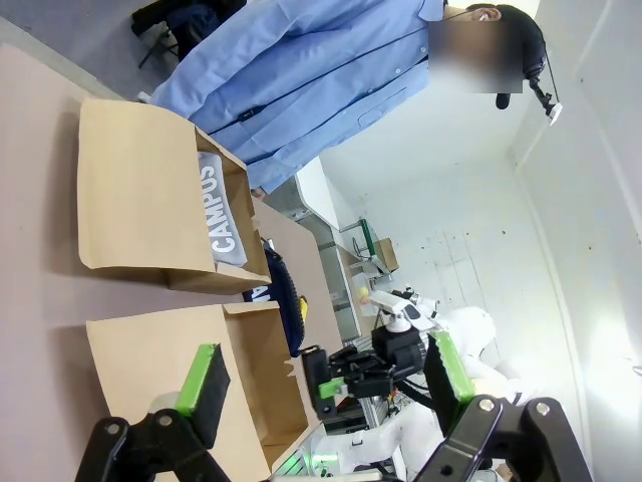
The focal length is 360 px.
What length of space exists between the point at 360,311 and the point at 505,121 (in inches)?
89.69

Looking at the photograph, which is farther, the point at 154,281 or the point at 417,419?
the point at 417,419

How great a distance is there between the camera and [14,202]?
0.27 meters

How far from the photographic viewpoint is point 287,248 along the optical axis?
101.7cm

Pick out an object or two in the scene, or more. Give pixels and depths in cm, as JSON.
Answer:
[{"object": "grey pouch", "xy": [223, 210], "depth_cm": 53.4}]

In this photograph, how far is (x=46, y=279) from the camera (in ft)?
0.96

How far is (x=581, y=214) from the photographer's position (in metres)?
2.49

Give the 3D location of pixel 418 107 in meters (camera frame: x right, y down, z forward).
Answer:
(0.777, -1.097, 2.679)

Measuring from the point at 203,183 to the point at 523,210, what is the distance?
3625 millimetres

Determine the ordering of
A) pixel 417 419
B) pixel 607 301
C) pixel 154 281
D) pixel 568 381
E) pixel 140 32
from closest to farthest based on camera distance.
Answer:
pixel 154 281 → pixel 417 419 → pixel 140 32 → pixel 607 301 → pixel 568 381

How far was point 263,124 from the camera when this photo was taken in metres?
0.74

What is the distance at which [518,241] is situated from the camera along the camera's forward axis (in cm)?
330.1

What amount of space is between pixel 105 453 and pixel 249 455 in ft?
1.26

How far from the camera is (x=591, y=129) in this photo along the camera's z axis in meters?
2.03

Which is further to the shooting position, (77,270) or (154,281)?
(154,281)

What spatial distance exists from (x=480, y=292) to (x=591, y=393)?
63.69 inches

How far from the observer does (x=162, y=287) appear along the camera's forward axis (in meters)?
0.47

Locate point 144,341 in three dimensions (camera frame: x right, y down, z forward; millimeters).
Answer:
(-179, 97, 332)
